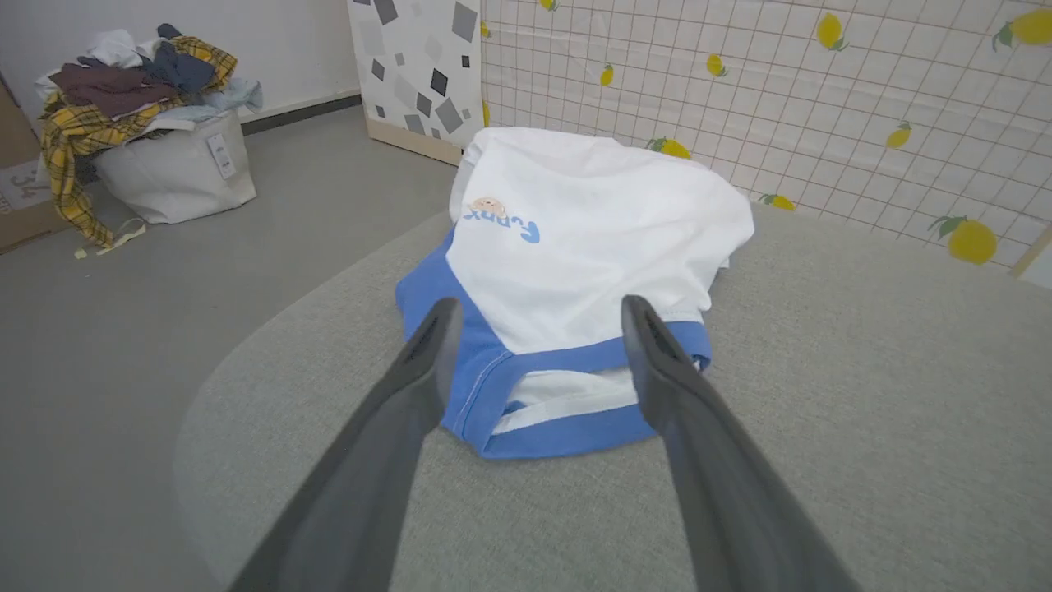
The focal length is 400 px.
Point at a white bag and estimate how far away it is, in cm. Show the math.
Location: (176, 173)
Edge pixels: (164, 133), (191, 219)
Apparent size = √((191 - 164)² + (219 - 133)²) = 90 px
True size ≈ 23.2 cm
Depth = focal length × true size / apparent size = 400 × 23.2 / 90 = 103.1 cm
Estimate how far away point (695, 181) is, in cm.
30.7
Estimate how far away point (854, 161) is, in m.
0.77
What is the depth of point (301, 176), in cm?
133.5
